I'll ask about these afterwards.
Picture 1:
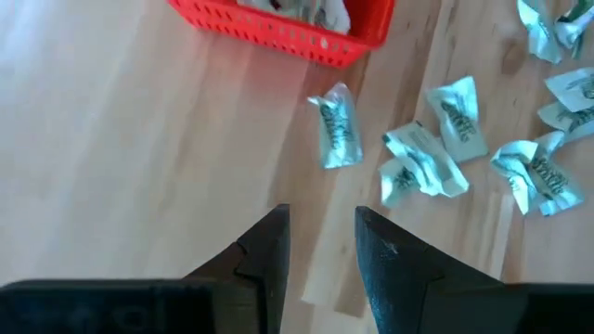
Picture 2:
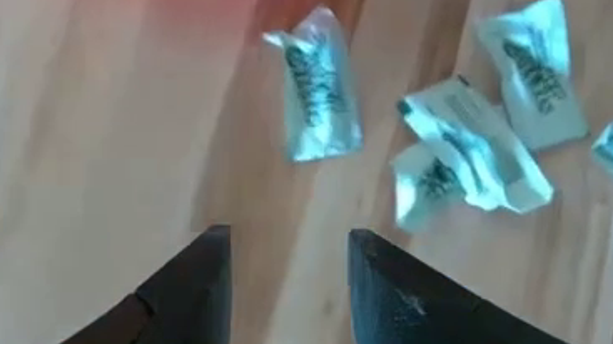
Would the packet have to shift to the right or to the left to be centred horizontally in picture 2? Left.
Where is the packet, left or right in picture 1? Right.
